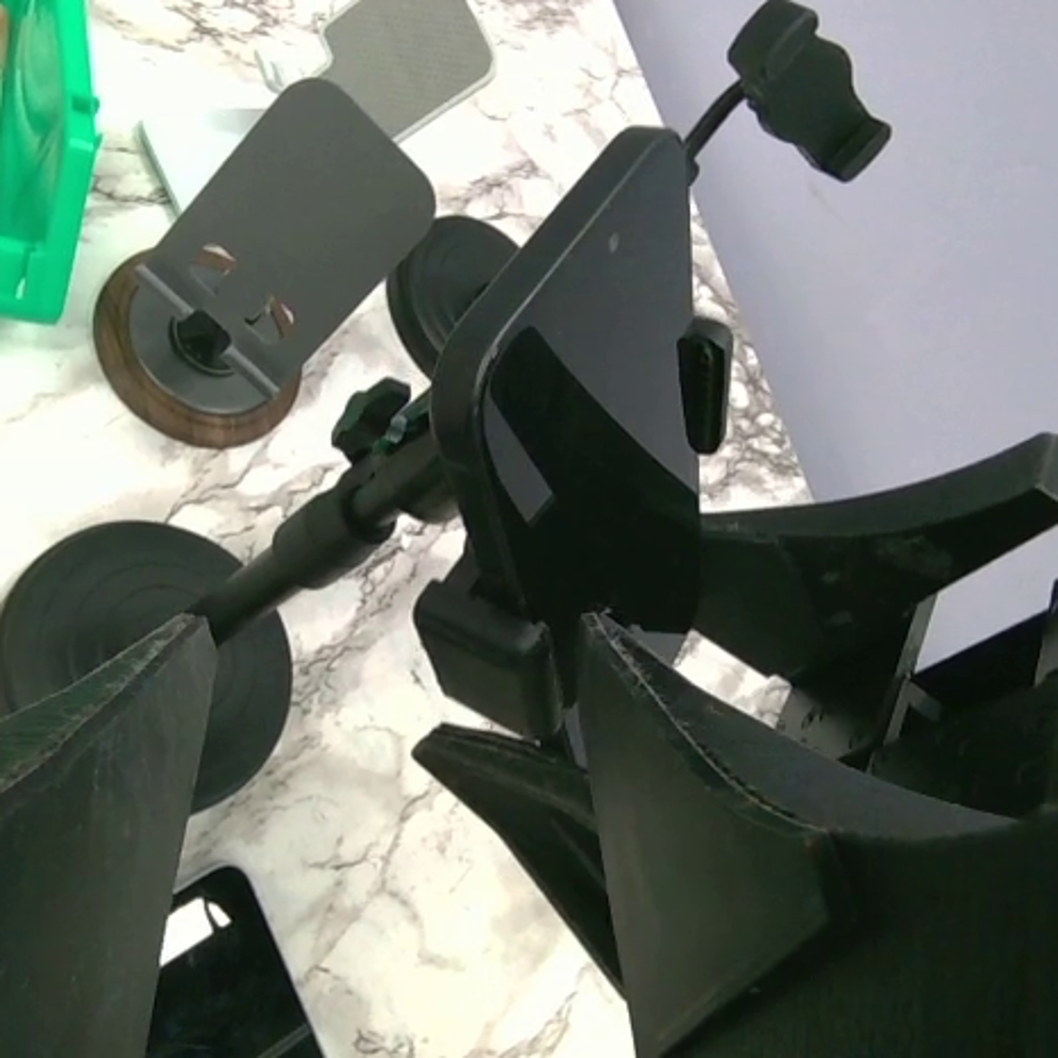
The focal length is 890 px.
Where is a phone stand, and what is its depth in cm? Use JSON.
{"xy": [191, 364], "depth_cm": 37.4}
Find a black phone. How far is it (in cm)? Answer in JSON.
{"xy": [228, 1002], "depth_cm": 31.7}
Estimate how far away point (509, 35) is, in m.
0.597
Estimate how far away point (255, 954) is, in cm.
32.7
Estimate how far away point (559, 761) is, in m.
0.190
